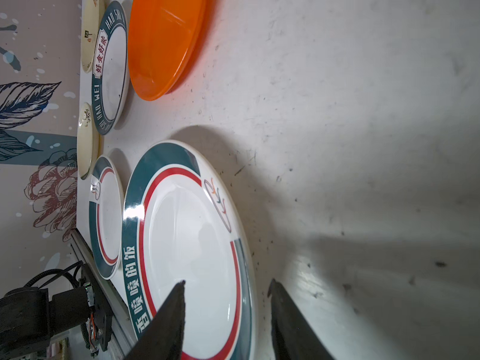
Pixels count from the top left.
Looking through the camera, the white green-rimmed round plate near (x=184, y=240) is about 19.1 centimeters away.
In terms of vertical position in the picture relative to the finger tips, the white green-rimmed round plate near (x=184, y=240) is further up.
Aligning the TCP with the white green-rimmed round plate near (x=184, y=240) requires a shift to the left.
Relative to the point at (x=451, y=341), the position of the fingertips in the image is higher.
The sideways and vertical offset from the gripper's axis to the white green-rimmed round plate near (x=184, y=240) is 4.2 centimeters to the left and 4.7 centimeters down.
